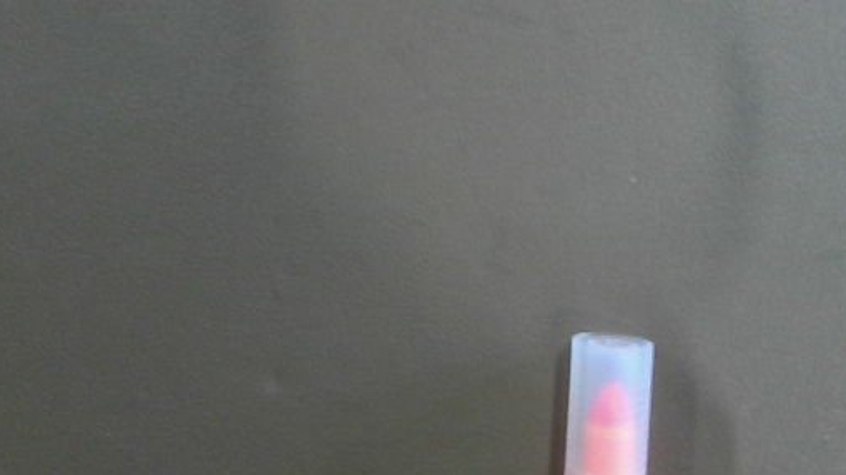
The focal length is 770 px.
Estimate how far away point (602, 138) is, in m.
0.157
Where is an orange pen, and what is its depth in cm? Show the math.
Location: (609, 416)
Opposite edges: (567, 444), (645, 449)
Size in pixels = √((645 − 567)² + (449 − 444)²) = 78 px
True size ≈ 1.5 cm
Distance = focal length × true size ÷ size in pixels = 770 × 1.5 ÷ 78 = 14.8 cm
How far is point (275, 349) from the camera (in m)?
0.156
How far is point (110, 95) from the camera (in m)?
0.159
